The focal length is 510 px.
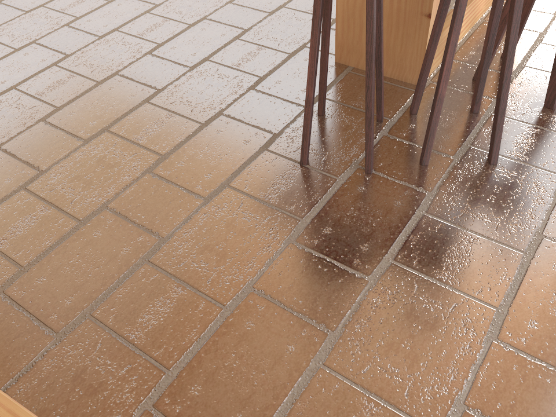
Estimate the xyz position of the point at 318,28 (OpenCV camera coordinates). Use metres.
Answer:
(0.16, -0.70, 2.00)

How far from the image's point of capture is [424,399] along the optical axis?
5.24ft

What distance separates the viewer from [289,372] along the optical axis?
1685 millimetres

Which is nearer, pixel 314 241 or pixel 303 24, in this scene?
pixel 314 241

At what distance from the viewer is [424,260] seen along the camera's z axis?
1974 mm

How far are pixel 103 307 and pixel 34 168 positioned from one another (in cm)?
99

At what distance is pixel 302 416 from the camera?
5.19 ft

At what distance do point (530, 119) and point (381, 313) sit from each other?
1395 millimetres

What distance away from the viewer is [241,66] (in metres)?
3.07

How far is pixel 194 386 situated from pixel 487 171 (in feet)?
5.09

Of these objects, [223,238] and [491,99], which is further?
[491,99]

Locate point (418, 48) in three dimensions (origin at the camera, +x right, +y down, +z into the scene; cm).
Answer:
(73, -83, 267)

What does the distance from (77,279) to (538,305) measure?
172 centimetres

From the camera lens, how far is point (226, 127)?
8.70 feet

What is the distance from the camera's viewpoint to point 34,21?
12.1ft

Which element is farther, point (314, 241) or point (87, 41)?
point (87, 41)

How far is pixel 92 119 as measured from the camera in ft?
9.13

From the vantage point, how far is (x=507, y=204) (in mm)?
2151

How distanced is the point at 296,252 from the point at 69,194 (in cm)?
111

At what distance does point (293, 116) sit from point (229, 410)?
1563mm

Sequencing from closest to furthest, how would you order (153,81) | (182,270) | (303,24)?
(182,270) → (153,81) → (303,24)

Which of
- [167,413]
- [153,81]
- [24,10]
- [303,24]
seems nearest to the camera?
[167,413]

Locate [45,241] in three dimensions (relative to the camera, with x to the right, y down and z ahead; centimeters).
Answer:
(-98, 14, 217)
